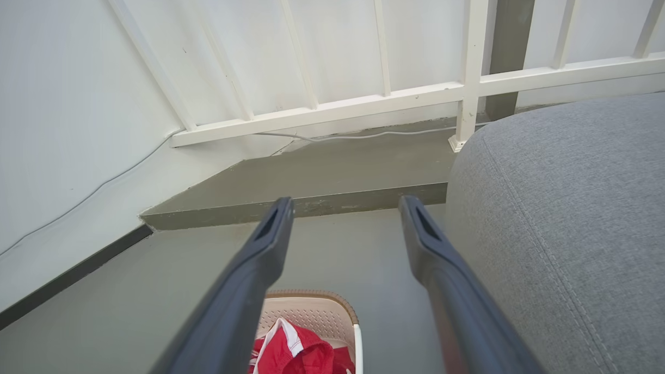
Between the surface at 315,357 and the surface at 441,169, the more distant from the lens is the surface at 441,169.
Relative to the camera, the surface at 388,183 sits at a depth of 71.7 centimeters.
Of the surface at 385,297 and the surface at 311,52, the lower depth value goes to the surface at 385,297.
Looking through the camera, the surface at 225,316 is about 6.4 centimeters away.
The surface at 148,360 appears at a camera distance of 56.5 centimeters.
